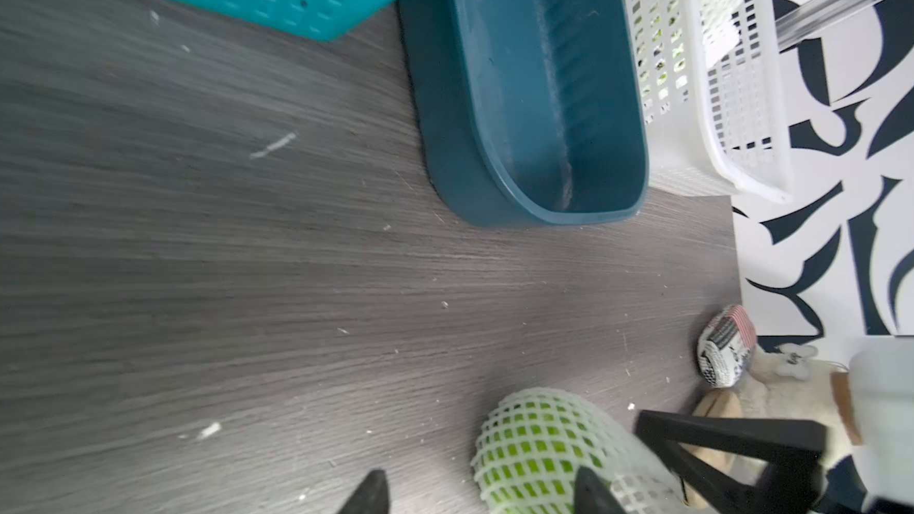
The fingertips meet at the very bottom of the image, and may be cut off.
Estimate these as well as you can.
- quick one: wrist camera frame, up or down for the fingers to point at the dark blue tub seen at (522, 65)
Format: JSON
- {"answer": "up"}
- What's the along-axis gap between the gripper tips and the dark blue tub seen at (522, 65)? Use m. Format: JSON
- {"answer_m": 0.25}
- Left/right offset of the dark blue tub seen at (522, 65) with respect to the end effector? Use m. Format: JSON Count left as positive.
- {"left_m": -0.04}
